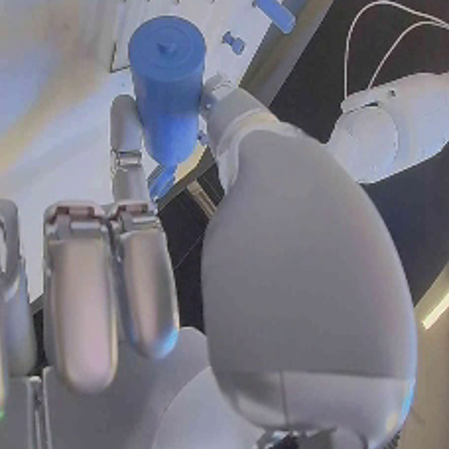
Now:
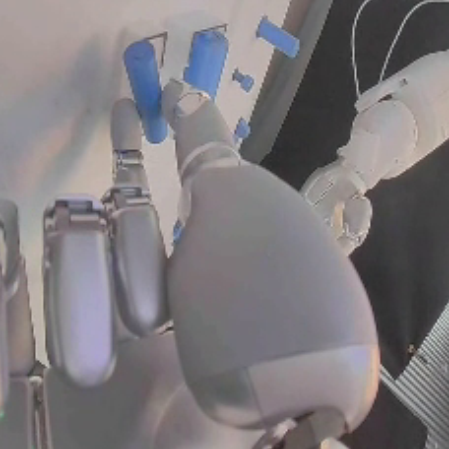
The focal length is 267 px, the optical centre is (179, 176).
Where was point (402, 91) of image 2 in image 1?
[389, 102]
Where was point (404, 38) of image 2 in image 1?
[399, 51]
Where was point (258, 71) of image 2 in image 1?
[251, 39]
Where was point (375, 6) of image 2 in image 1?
[375, 13]
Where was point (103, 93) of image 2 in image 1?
[87, 11]
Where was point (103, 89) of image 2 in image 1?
[88, 7]
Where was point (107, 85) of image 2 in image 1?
[92, 4]
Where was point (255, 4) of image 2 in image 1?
out of view
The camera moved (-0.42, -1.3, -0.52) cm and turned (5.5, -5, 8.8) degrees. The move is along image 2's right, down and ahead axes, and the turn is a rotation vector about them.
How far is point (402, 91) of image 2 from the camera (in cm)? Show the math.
In image 1: (389, 102)
Lens distortion: too large to triangulate
Depth by eye ≈ 31.0 cm
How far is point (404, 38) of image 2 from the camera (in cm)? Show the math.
In image 1: (399, 51)
Lens distortion: too large to triangulate
Depth by eye ≈ 50.3 cm
